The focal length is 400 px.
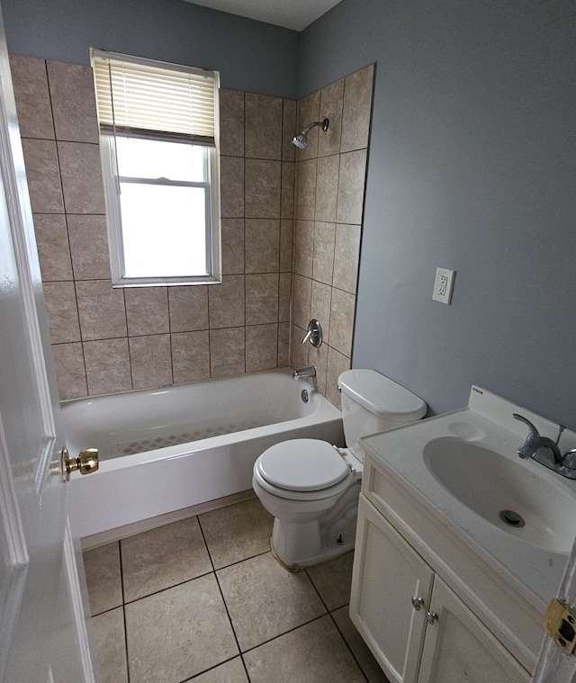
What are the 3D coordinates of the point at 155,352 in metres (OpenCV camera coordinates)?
(-0.82, 0.07, 2.44)

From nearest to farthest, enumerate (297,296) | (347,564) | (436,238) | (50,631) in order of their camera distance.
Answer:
(50,631)
(436,238)
(347,564)
(297,296)

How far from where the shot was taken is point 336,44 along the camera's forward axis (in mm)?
1978

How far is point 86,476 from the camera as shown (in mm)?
1716

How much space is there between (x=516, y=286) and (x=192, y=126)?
1.94m

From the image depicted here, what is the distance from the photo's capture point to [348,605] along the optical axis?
160 centimetres

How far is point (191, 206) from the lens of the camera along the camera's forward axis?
2.40 metres

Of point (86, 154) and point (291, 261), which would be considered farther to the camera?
point (291, 261)

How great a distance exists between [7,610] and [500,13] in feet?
5.70

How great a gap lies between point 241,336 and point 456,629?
78.9 inches

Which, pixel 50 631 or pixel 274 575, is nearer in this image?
pixel 50 631

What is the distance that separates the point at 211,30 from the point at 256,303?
1.51 meters

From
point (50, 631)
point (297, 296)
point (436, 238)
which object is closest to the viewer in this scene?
point (50, 631)

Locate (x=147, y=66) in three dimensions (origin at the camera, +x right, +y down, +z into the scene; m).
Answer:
(-0.73, -1.43, 2.05)

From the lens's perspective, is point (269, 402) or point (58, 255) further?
point (269, 402)

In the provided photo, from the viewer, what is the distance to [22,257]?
2.10 ft

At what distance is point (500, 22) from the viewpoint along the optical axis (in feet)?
3.86

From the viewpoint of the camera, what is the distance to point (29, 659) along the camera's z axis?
0.47 metres

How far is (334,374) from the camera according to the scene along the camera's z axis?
90.6 inches

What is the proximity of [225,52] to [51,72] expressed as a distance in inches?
34.8

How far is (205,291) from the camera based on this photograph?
8.10 feet

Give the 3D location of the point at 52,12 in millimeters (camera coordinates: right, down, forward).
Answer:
(-1076, -1506, 1807)

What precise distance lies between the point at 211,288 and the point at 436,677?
208 centimetres
